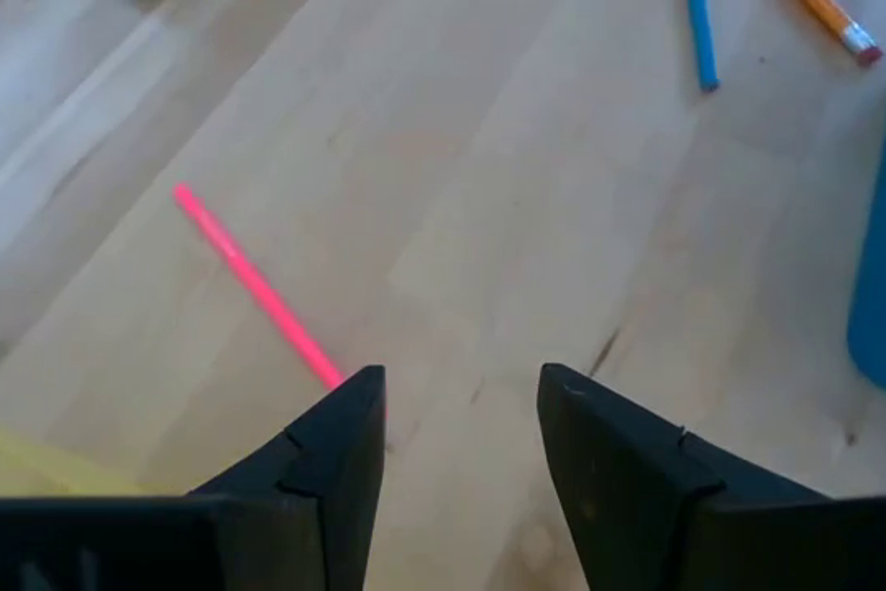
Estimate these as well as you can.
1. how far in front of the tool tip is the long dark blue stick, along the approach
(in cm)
21.3
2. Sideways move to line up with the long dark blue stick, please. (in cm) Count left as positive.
-14.3
